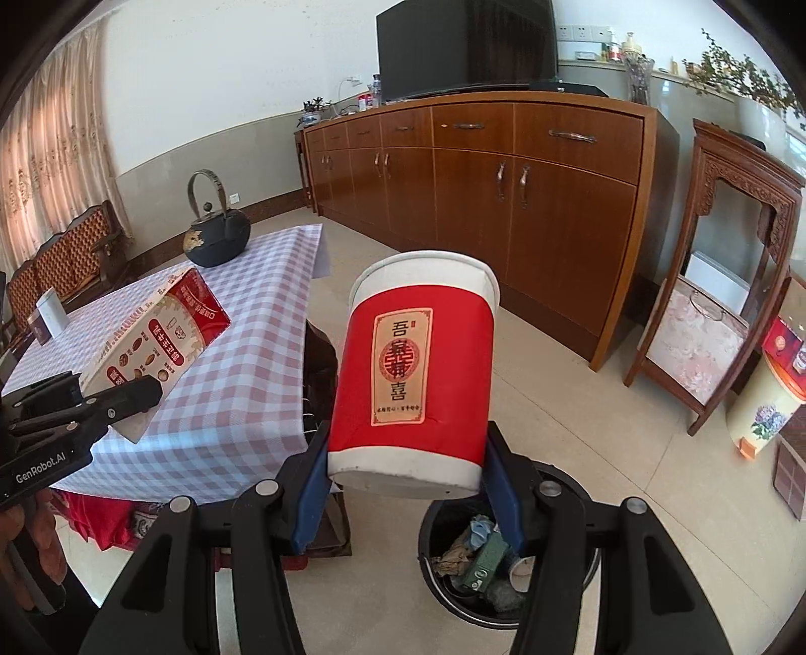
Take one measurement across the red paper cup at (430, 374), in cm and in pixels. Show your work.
True size ≈ 5.2 cm
Edge pixels: (342, 365), (490, 381)
Size in pixels = √((490 − 342)² + (381 − 365)²) = 149 px
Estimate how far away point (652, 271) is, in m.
0.780
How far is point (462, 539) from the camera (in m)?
0.465
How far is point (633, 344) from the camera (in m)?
0.905
